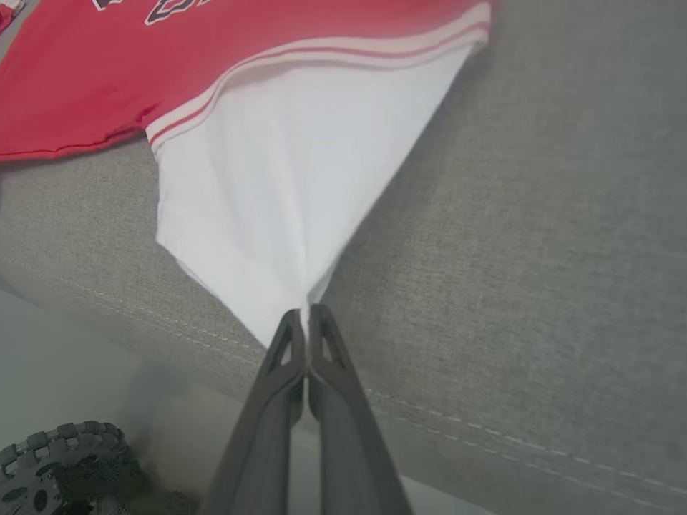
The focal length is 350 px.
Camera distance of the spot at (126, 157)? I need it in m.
0.18

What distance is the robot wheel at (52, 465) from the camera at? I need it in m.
0.40

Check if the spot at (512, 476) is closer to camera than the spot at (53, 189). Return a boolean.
True

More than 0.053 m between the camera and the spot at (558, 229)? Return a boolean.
True

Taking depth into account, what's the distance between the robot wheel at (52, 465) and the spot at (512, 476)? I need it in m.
0.54

